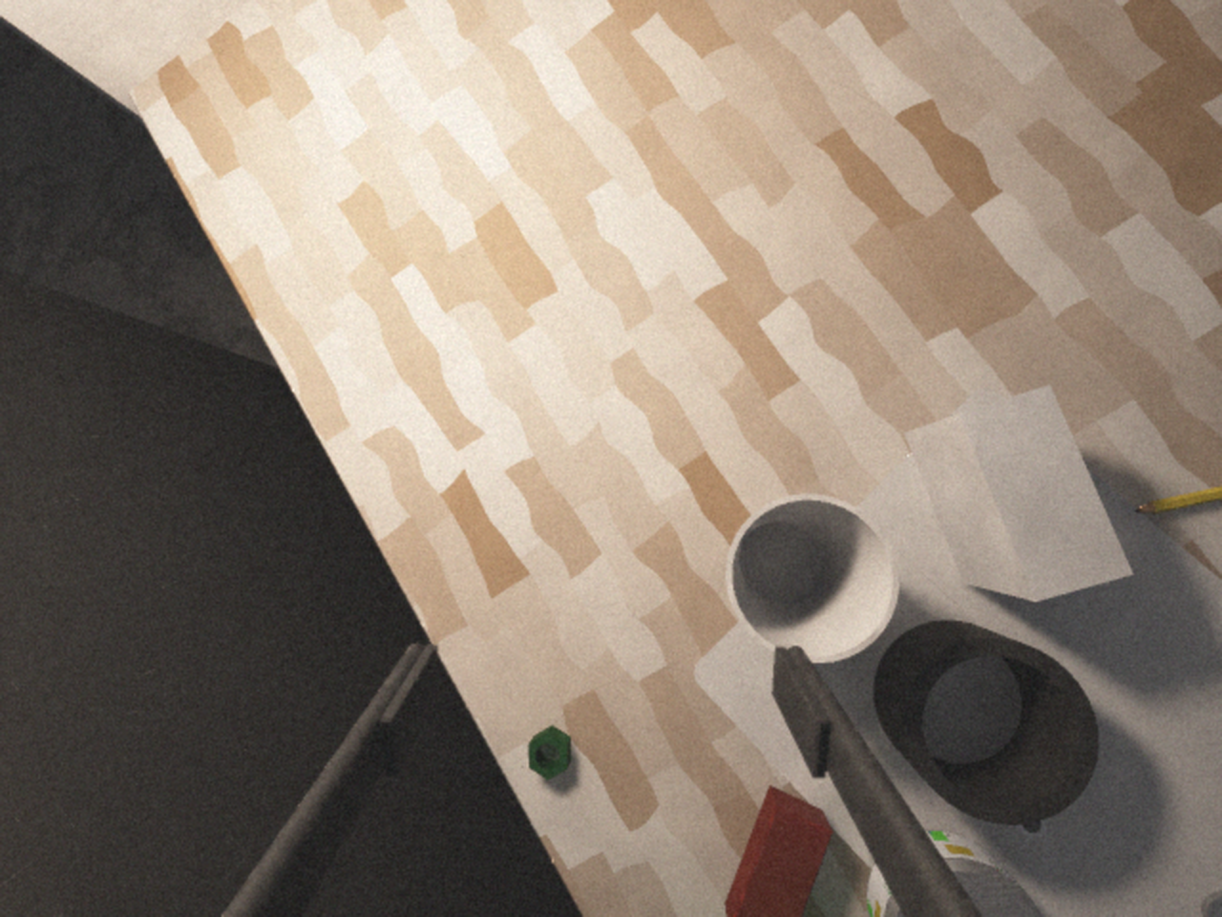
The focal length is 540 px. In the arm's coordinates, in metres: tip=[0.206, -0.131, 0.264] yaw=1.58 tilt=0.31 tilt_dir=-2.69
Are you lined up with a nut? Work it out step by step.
Nut: at (545, 763)
Spot straight below the gripper: (658, 561)
Error right in the picture ≈ -0.074 m
Error up in the picture ≈ -0.132 m
Picture right, in the arm's axes = (cos(yaw), sin(yaw)) = (cos(1.58), sin(1.58)) = (-0.009, 1.000)
Picture up, in the arm's axes = (-sin(yaw), cos(yaw)) = (-1.000, -0.009)
Move = error right × picture right + error up × picture up = -0.074 × (-0.009, 1.000) + (-0.132) × (-1.000, -0.009) = (0.133, -0.073) m
Goal = tip + move = (0.206, -0.131) + (0.133, -0.073) = (0.339, -0.204) m
Length of the move = √(0.133² + (-0.073)²) = 0.152 m
Lined up (within 0.02 m)? 0.152 ≥ 0.02, so no
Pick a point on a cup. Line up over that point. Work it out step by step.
Cup: at (812, 577)
Spot straight below the gripper: (658, 561)
Error right in the picture ≈ 0.099 m
Error up in the picture ≈ -0.008 m
Picture right, in the arm's axes = (cos(yaw), sin(yaw)) = (cos(1.58), sin(1.58)) = (-0.009, 1.000)
Picture up, in the arm's axes = (-sin(yaw), cos(yaw)) = (-1.000, -0.009)
Move = error right × picture right + error up × picture up = 0.099 × (-0.009, 1.000) + (-0.008) × (-1.000, -0.009) = (0.007, 0.099) m
Goal = tip + move = (0.206, -0.131) + (0.007, 0.099) = (0.213, -0.032) m
Length of the move = √(0.007² + 0.099²) = 0.099 m
Lined up to begin with (within 0.02 m)? 0.099 ≥ 0.02, so no
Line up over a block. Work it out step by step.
Block: at (779, 858)
Spot straight below the gripper: (658, 561)
Error right in the picture ≈ 0.071 m
Error up in the picture ≈ -0.167 m
Picture right, in the arm's axes = (cos(yaw), sin(yaw)) = (cos(1.58), sin(1.58)) = (-0.009, 1.000)
Picture up, in the arm's axes = (-sin(yaw), cos(yaw)) = (-1.000, -0.009)
Move = error right × picture right + error up × picture up = 0.071 × (-0.009, 1.000) + (-0.167) × (-1.000, -0.009) = (0.166, 0.073) m
Goal = tip + move = (0.206, -0.131) + (0.166, 0.073) = (0.372, -0.058) m
Length of the move = √(0.166² + 0.073²) = 0.181 m
Lined up to begin with (within 0.02 m)? 0.181 ≥ 0.02, so no
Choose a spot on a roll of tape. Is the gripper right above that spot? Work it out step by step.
Roll of tape: at (1037, 744)
Spot straight below the gripper: (658, 561)
Error right in the picture ≈ 0.216 m
Error up in the picture ≈ -0.097 m
Picture right, in the arm's axes = (cos(yaw), sin(yaw)) = (cos(1.58), sin(1.58)) = (-0.009, 1.000)
Picture up, in the arm's axes = (-sin(yaw), cos(yaw)) = (-1.000, -0.009)
Move = error right × picture right + error up × picture up = 0.216 × (-0.009, 1.000) + (-0.097) × (-1.000, -0.009) = (0.095, 0.217) m
Goal = tip + move = (0.206, -0.131) + (0.095, 0.217) = (0.301, 0.086) m
Length of the move = √(0.095² + 0.217²) = 0.237 m
Lined up (within 0.02 m)? 0.237 ≥ 0.02, so no
